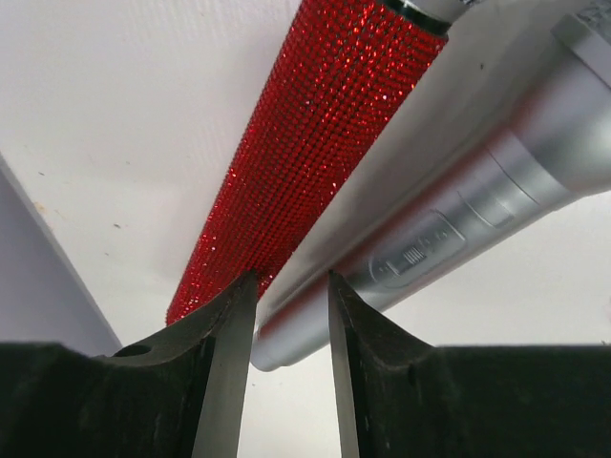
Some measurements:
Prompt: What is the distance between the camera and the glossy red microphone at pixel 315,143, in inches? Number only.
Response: 4.7

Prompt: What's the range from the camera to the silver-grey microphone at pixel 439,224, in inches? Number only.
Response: 4.7

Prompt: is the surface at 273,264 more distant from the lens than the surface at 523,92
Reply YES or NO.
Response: YES

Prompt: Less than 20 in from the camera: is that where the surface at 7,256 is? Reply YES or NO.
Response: YES

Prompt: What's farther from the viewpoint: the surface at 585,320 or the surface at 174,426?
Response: surface at 585,320

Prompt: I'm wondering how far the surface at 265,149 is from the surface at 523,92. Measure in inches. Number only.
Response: 3.0

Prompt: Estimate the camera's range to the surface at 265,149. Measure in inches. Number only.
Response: 5.0

